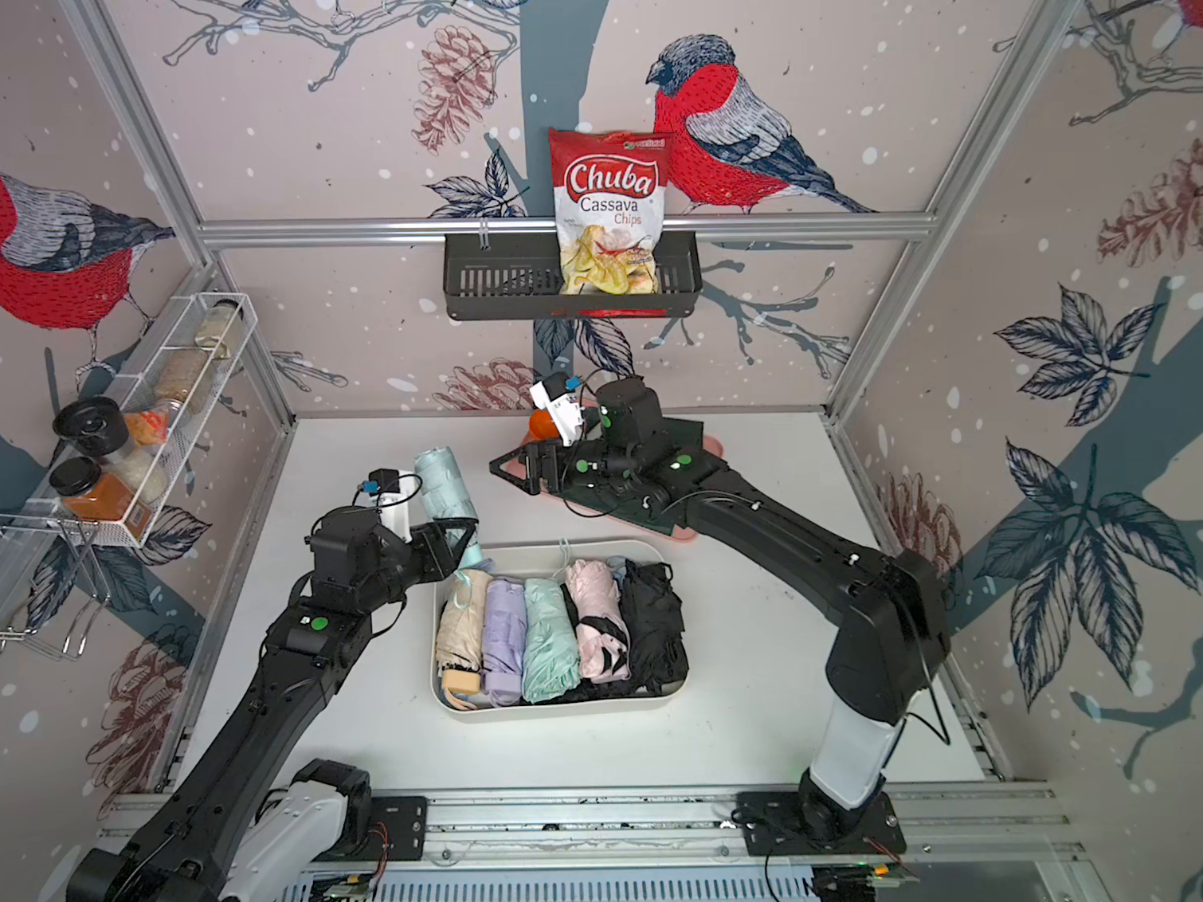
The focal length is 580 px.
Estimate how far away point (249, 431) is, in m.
1.166
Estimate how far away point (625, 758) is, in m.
0.825
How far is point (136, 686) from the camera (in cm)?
82.1
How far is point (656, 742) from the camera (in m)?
0.832
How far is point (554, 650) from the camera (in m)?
0.789
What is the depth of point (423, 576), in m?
0.692
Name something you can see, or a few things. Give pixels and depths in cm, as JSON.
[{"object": "beige folded umbrella", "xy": [464, 610], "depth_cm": 83.9}, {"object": "white wire spice rack", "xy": [168, 398], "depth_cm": 76.7}]
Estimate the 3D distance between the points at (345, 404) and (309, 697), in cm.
84.5
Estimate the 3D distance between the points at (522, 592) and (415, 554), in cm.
23.8
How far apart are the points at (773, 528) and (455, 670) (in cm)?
48.3
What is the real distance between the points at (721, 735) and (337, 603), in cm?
57.9
